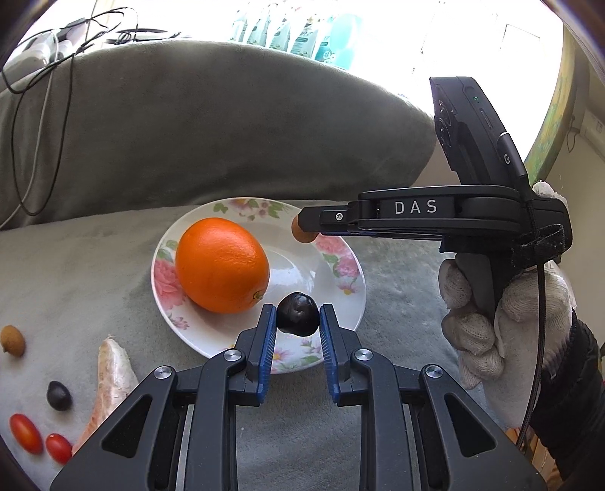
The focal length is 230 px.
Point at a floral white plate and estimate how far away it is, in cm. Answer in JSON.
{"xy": [324, 270], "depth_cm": 22.2}
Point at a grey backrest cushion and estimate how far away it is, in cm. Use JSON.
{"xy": [175, 121], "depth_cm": 19.6}
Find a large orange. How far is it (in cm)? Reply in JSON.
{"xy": [221, 263], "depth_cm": 13.7}
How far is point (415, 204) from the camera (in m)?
0.093
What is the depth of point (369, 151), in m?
0.332
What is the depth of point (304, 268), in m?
0.227
